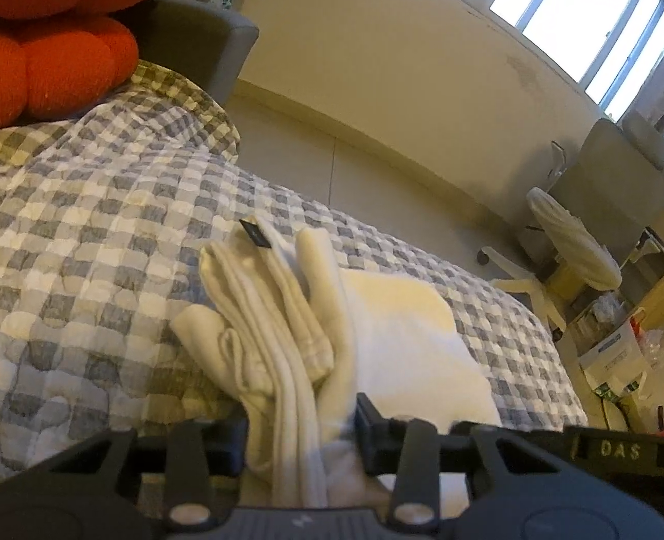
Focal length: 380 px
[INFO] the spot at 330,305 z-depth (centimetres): 14.8
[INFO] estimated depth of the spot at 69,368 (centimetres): 14.6
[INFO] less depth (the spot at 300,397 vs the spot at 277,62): spot at 300,397
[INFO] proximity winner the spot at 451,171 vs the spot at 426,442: spot at 426,442
